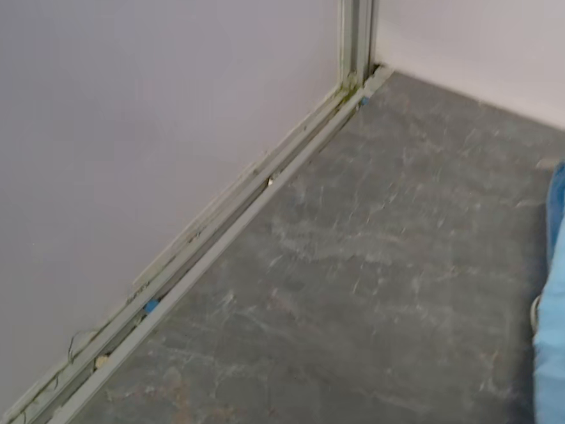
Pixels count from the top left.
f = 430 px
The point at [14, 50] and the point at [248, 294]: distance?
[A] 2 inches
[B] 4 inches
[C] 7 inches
C
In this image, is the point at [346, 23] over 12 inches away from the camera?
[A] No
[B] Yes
B
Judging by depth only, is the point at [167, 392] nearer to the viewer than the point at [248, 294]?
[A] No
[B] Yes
B
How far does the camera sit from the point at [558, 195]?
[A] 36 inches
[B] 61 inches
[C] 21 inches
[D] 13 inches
D
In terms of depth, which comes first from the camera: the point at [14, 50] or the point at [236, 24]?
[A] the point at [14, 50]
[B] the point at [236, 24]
A
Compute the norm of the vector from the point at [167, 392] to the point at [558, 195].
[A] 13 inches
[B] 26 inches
A
